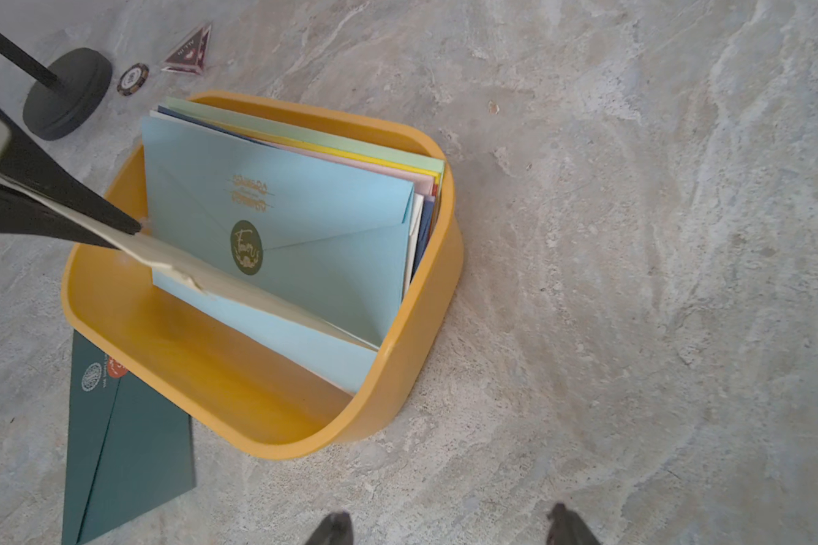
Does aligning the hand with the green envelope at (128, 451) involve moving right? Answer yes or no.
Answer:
no
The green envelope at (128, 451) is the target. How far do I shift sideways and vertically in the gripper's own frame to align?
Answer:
Shift 0.22 m left and 0.13 m down.
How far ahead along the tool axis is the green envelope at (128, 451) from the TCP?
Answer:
0.14 m more.
